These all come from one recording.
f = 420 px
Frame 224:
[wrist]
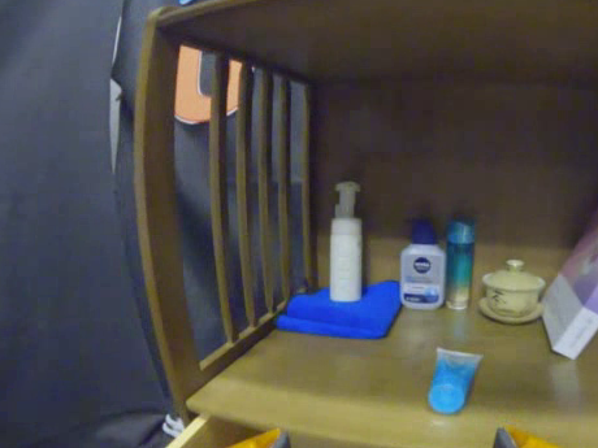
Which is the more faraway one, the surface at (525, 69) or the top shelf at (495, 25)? the surface at (525, 69)
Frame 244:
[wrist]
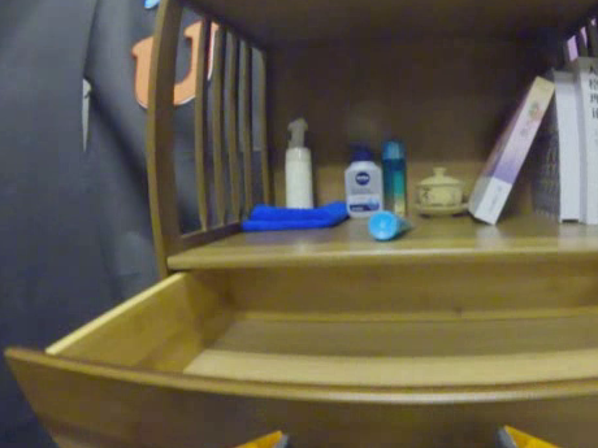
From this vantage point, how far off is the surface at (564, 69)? approximately 466 millimeters
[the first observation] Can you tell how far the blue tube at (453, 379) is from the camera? approximately 307 millimeters
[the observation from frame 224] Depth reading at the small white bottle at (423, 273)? approximately 532 millimeters
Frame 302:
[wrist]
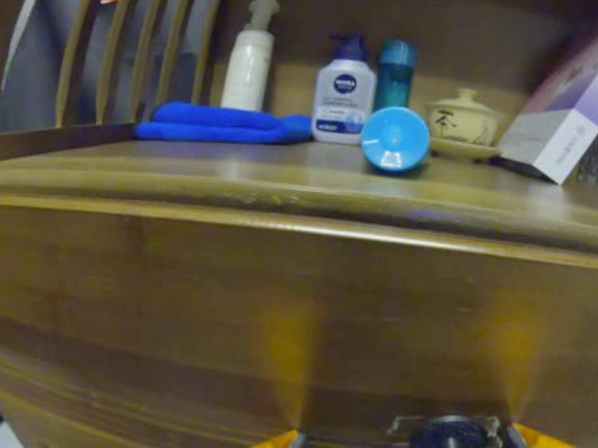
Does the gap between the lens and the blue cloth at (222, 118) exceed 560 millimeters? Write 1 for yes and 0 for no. 0
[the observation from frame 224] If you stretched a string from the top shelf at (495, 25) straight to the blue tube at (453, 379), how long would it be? approximately 361 millimeters
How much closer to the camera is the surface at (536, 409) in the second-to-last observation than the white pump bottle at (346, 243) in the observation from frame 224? 447 millimeters
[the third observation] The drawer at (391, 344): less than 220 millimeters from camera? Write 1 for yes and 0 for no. 1
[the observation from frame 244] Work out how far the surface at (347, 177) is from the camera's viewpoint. approximately 679 millimeters
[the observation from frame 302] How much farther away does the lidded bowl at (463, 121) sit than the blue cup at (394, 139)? approximately 174 millimeters
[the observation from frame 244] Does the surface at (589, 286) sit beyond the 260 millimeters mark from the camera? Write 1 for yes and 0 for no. 1
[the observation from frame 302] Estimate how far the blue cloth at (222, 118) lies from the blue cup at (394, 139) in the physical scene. approximately 204 millimeters
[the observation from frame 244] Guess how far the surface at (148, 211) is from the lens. approximately 1203 millimeters
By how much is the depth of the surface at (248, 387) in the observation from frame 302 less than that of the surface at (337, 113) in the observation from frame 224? 470 millimeters
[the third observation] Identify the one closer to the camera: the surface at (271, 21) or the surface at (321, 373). the surface at (321, 373)
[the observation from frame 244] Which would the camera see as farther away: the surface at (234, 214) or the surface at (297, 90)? the surface at (297, 90)
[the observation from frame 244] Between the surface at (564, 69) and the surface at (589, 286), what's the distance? approximately 354 millimeters
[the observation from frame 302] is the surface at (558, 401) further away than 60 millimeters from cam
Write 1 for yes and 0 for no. 1
